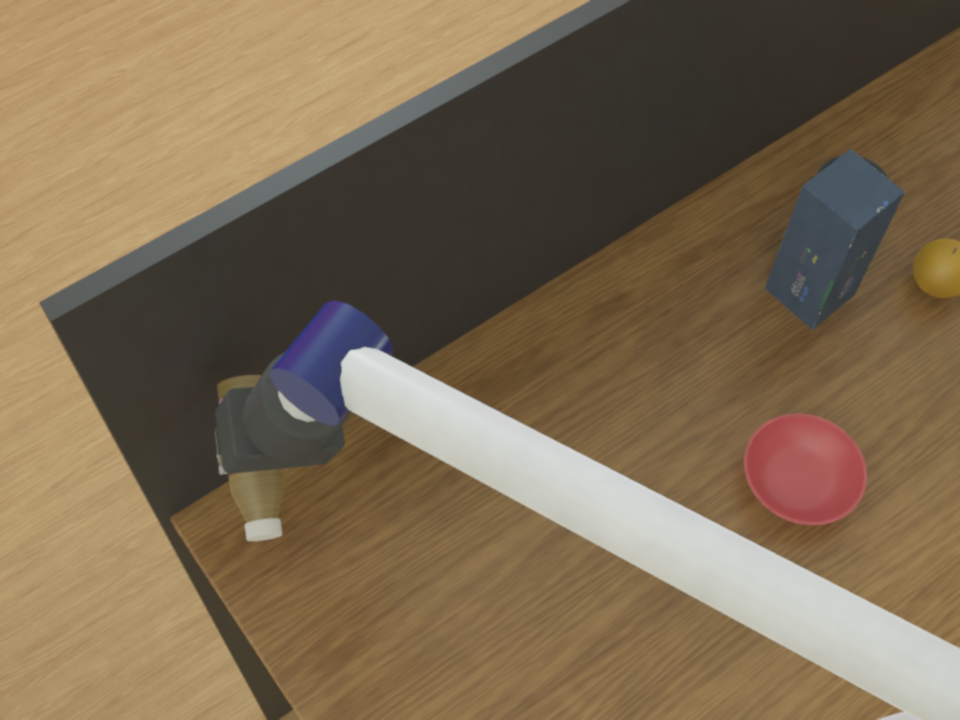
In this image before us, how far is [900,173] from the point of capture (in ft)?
4.99

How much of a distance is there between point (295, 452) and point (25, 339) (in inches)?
60.86

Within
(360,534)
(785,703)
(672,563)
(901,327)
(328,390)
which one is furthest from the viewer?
(901,327)

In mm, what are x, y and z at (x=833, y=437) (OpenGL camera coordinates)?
(361, -79, -1330)

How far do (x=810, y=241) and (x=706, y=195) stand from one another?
20.8 cm

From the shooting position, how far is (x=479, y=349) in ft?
4.60

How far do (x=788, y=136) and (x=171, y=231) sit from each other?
831mm

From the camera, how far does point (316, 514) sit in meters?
1.31

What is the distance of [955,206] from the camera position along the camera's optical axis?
1498 millimetres

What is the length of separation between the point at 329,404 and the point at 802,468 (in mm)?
647

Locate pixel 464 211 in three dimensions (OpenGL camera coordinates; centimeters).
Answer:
(-1.4, 13.8, -121.3)

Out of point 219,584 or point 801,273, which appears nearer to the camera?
point 219,584

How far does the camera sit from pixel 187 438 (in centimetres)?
120.8

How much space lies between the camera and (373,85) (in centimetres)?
265.2

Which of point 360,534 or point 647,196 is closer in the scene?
point 360,534

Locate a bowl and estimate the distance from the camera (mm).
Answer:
(805, 469), 1330 mm

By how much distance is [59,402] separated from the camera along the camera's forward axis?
229.3 centimetres

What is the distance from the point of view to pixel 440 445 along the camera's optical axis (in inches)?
32.39
